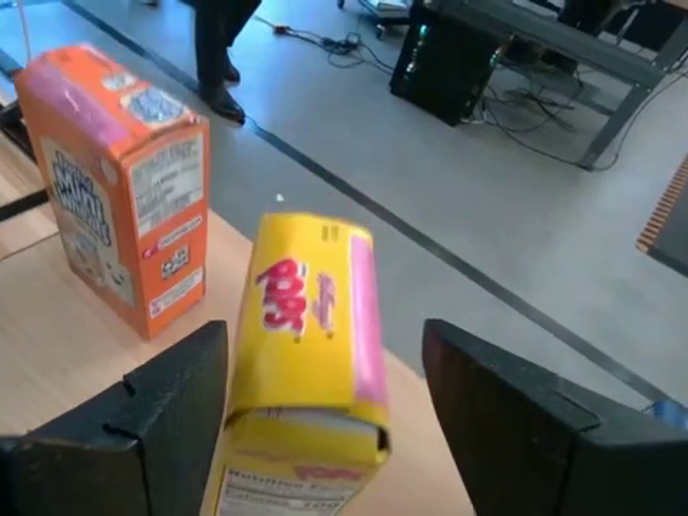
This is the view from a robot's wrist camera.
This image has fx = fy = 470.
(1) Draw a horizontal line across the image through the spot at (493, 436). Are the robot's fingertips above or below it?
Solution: above
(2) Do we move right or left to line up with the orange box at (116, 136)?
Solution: left
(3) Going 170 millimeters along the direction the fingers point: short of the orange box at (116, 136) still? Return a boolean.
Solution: false
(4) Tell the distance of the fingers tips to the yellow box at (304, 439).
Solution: ~0.023 meters
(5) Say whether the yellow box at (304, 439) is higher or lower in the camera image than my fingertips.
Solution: lower
